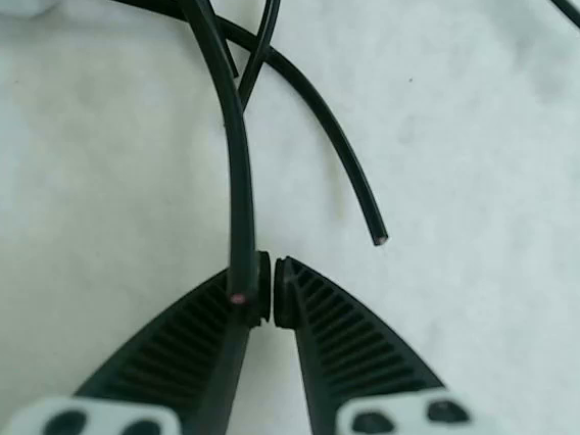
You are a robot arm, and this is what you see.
what depth is the surface at 449,145 at -> 0.149 meters
Depth estimate for the surface at 330,146, please. -> 0.149 meters
distance from camera to the surface at 570,181? -> 0.147 meters
When you look at this picture and think about how far things are from the camera, which would you say is nearer, the surface at 435,64 or the surface at 349,339? -> The surface at 349,339
